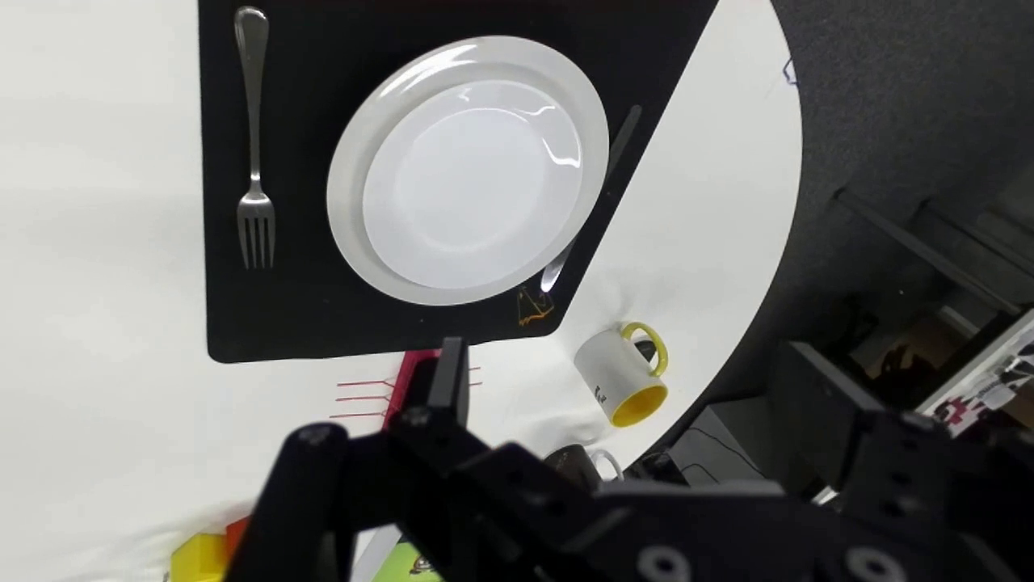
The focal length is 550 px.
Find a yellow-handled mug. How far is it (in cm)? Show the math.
Position in the image: (615, 373)
Edge pixels: (604, 330), (654, 411)
Size in the image = sqrt((654 - 604)^2 + (411 - 330)^2) = 95 px
Real size: about 11.8 cm
Distance from the camera = focal length * real size / size in the image = 550 * 11.8 / 95 = 68.3 cm
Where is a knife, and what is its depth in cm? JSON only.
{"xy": [623, 137], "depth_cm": 50.6}
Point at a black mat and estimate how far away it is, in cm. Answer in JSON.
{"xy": [279, 324], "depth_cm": 48.9}
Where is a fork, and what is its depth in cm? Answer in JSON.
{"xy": [254, 154], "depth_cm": 37.8}
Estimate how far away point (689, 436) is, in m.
2.83
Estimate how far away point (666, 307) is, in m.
0.73
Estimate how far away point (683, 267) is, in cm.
68.6
